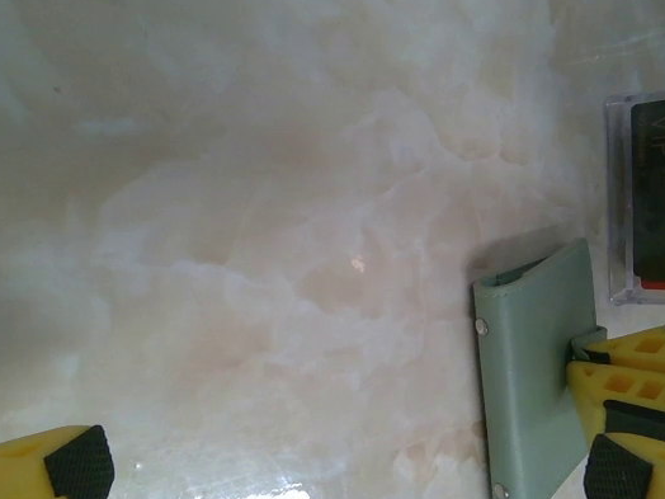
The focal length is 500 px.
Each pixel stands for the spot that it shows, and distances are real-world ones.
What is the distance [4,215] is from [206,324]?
0.052m

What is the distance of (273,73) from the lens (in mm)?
140

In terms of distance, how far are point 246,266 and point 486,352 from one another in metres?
0.102

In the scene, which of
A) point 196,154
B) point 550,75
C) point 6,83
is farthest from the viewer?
point 550,75

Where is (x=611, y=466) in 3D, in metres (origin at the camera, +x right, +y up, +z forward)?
(0.048, -0.037, 0.082)

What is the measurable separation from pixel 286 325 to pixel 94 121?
7.3cm

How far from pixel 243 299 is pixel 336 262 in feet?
0.108

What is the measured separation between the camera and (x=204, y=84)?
130 millimetres

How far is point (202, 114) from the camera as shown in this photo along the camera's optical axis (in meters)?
0.130

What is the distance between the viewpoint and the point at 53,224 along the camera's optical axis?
11.2 cm

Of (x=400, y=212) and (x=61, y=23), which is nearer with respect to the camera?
(x=61, y=23)

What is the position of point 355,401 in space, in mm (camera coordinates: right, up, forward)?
(8, -51, 165)

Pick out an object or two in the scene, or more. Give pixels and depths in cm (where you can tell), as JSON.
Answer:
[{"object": "wallet", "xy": [533, 382], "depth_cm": 19.4}, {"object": "clear case", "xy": [619, 296]}]

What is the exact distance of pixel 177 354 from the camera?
130 mm

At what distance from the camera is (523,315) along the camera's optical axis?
0.186 meters

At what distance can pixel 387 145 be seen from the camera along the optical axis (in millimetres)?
165

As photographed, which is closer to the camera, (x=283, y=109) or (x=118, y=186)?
(x=118, y=186)

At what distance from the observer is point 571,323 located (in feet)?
0.695
